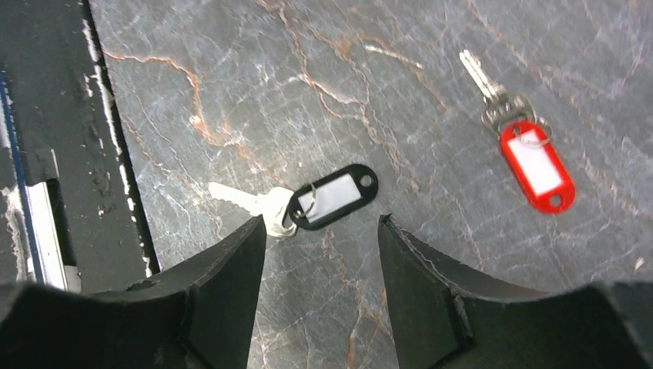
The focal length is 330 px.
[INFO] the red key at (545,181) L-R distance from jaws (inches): right 4.3
